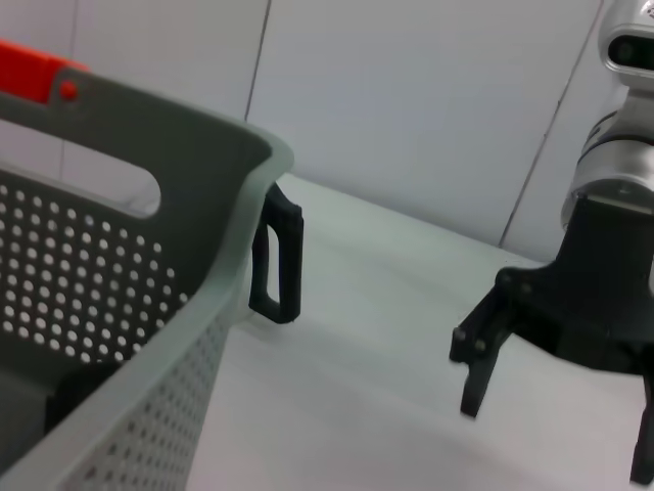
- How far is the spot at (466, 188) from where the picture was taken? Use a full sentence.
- The spot at (466, 188) lies at roughly 811 mm from the camera.
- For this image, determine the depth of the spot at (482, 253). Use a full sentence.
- From where the picture was taken, the spot at (482, 253) is about 771 mm away.
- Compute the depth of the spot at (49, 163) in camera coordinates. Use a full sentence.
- The camera is separated from the spot at (49, 163) by 503 mm.
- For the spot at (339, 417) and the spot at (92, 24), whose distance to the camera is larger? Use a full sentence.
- Of the spot at (339, 417) and the spot at (92, 24), the one sitting further away is the spot at (92, 24).
